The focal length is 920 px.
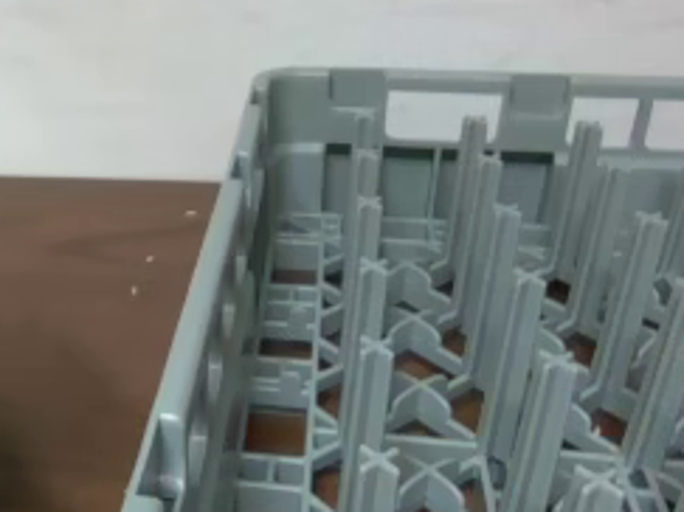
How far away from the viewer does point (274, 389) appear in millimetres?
403

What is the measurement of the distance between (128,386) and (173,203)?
0.641 ft

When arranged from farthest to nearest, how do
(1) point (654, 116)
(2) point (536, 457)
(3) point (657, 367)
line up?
(1) point (654, 116) > (3) point (657, 367) > (2) point (536, 457)

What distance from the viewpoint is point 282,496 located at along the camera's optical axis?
338 mm

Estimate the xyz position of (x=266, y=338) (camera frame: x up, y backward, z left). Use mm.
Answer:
(-40, -440, 37)

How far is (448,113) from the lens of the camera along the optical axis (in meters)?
0.55

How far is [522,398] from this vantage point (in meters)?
0.37

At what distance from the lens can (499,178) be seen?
0.48 metres

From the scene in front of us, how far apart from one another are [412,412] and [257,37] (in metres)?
0.27

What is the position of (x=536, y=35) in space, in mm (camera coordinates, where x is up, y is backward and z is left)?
(128, -574, -108)

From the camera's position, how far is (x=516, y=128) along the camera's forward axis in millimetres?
500

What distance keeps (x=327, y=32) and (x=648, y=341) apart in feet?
0.85

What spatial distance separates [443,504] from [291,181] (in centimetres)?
20.8

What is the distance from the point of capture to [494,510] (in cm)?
34.9

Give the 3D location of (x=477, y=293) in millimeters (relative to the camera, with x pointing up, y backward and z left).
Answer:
(-19, -467, -63)

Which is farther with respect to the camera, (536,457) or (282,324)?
(282,324)

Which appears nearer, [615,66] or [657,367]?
[657,367]

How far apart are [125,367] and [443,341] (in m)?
0.16

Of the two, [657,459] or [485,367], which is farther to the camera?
[485,367]

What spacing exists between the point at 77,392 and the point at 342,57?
0.923 ft

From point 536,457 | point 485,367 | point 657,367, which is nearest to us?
point 536,457

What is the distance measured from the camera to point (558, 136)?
0.50 m

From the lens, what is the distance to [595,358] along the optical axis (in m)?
0.43
